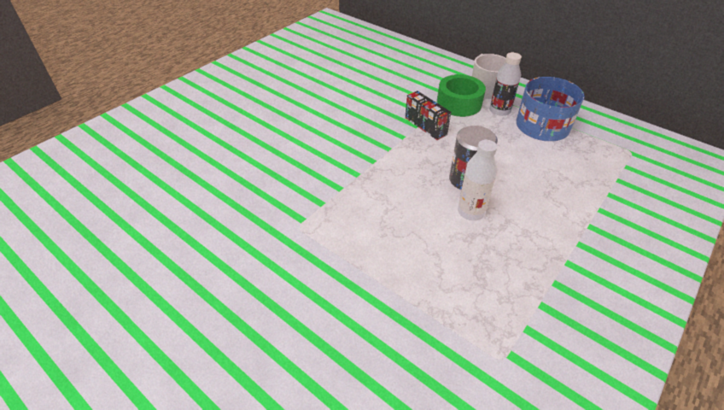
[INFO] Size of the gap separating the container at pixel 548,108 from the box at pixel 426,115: 0.166 m
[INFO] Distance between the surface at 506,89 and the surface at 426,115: 0.195 m
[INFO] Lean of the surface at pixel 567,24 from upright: 0 deg
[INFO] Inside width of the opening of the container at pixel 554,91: 0.118 m
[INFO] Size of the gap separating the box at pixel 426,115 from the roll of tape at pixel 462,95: 0.058 m
